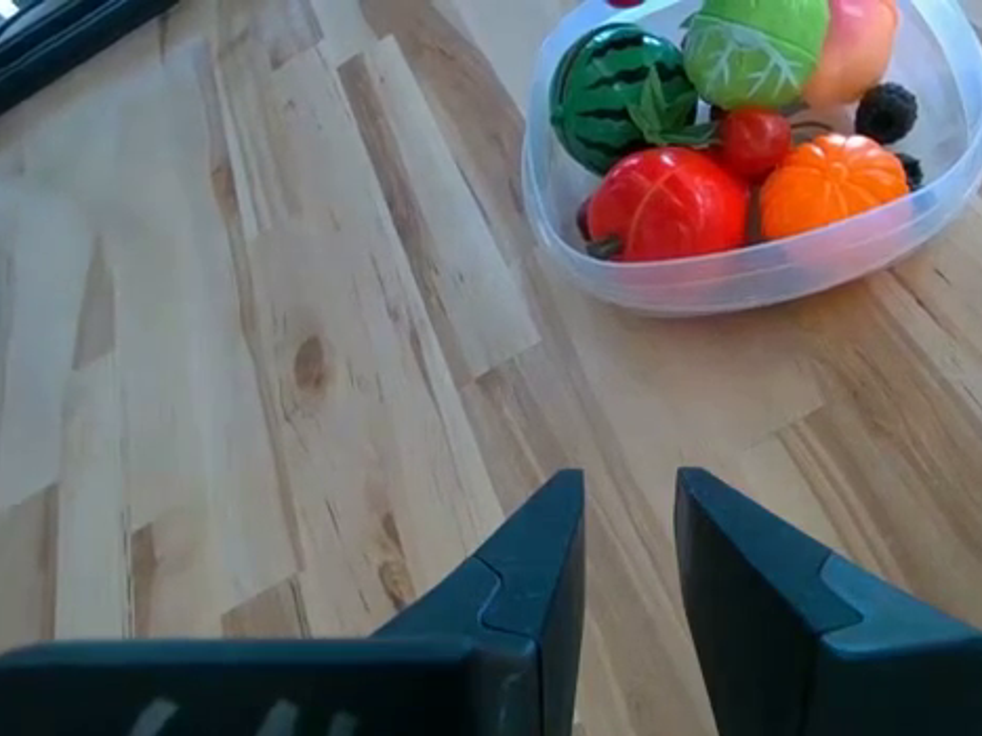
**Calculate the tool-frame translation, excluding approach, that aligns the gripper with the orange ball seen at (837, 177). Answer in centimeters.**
right by 9.0 cm, then up by 3.8 cm

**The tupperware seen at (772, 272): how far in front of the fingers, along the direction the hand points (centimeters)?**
15.3 cm

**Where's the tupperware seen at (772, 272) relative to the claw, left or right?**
right

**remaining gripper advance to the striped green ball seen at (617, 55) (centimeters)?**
21.6 cm

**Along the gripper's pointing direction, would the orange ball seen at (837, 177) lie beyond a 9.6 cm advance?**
yes

